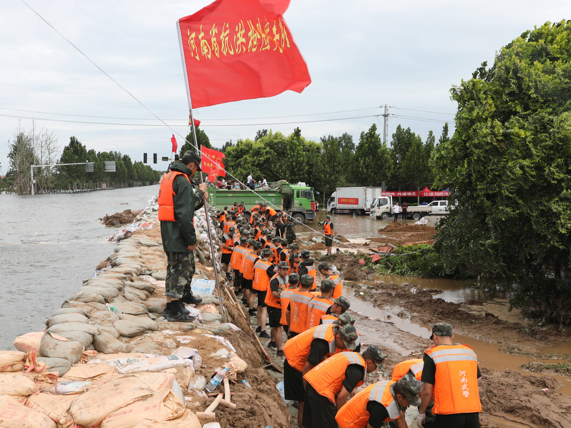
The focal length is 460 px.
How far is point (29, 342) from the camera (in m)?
4.023
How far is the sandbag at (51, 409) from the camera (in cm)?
315.2
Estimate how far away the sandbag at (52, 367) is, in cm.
368.6
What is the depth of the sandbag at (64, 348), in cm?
393.0
